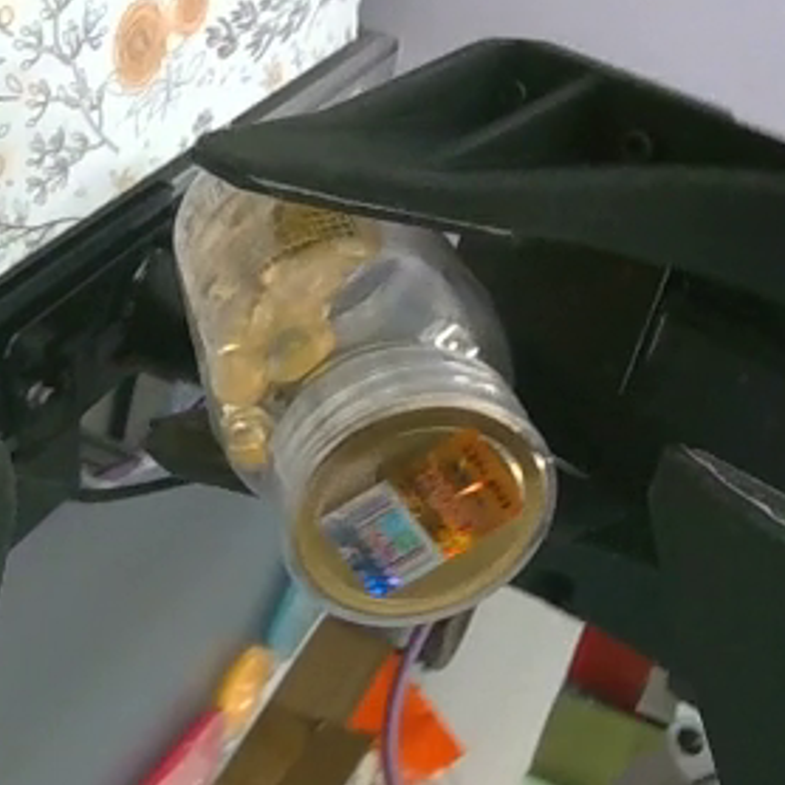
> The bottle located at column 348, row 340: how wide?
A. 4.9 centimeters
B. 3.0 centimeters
A
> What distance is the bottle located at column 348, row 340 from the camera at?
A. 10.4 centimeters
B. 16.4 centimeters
B
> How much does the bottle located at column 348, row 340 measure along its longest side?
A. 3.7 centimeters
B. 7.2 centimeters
B
